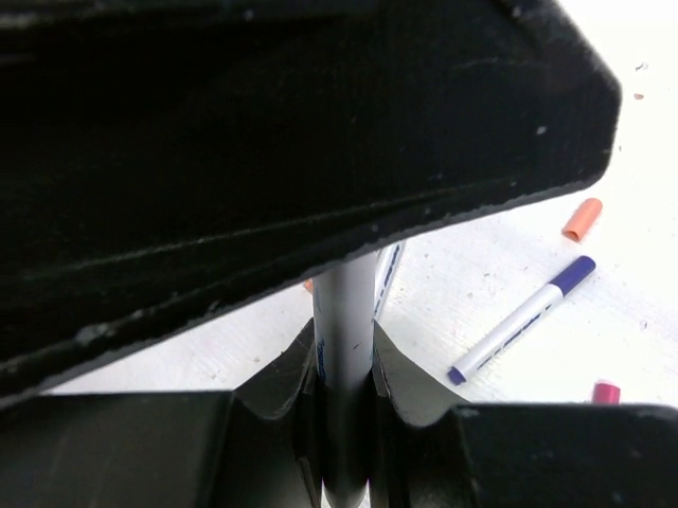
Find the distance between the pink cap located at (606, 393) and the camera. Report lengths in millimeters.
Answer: ~254mm
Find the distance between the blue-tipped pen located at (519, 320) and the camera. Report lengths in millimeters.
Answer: ~280mm
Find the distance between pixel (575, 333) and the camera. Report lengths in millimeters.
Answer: ~271mm
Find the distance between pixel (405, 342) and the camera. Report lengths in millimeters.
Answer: ~291mm
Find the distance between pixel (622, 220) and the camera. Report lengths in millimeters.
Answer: ~287mm
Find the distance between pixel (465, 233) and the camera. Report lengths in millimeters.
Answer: ~306mm
